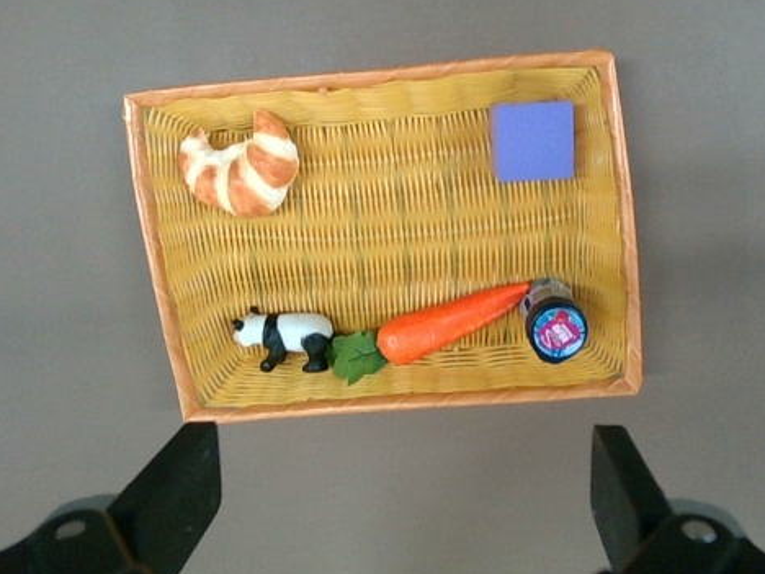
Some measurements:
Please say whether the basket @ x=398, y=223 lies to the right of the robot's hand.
no
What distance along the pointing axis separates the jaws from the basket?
41.3 cm
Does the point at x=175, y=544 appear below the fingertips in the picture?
yes
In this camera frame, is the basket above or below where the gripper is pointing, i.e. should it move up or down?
up
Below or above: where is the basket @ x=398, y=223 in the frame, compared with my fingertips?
above
